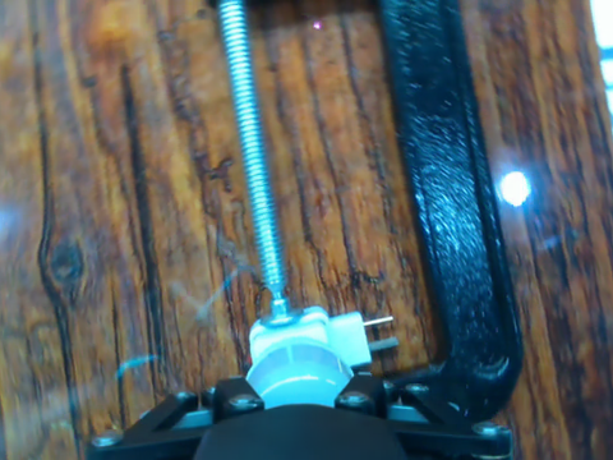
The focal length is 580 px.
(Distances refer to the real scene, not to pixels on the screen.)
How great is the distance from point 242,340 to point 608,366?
0.212 meters

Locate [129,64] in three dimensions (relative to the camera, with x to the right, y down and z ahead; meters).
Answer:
(-0.101, -0.094, 0.330)

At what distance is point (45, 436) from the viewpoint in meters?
0.337

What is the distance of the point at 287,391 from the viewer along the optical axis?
21.0 centimetres

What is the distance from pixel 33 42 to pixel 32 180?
7.8 cm

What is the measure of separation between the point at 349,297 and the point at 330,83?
123 millimetres

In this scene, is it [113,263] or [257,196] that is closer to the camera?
[257,196]

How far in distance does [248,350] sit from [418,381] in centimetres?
9.7

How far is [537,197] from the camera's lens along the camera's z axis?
0.330m

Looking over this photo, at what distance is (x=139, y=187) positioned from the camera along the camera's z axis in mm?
332

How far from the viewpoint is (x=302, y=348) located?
0.782 ft

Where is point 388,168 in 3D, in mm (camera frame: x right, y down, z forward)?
(47, -36, 330)

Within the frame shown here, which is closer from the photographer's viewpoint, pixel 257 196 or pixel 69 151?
pixel 257 196

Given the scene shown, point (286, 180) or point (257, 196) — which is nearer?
point (257, 196)

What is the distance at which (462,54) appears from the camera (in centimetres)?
31.6

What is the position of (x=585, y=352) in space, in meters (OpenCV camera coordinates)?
(0.161, 0.070, 0.333)

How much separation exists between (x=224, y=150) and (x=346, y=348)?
13.1 cm

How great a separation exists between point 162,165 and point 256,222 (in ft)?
0.220

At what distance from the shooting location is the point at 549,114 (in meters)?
0.329

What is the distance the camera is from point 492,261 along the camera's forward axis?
12.54 inches

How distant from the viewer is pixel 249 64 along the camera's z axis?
0.308 m
